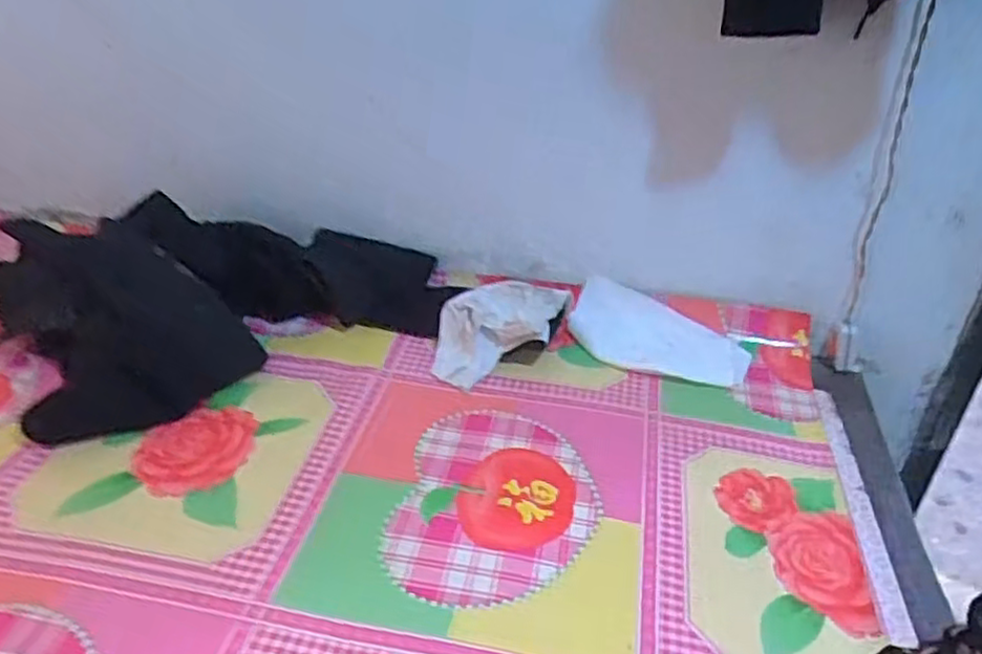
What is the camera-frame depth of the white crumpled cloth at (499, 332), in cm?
83.1
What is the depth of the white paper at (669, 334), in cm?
84.5
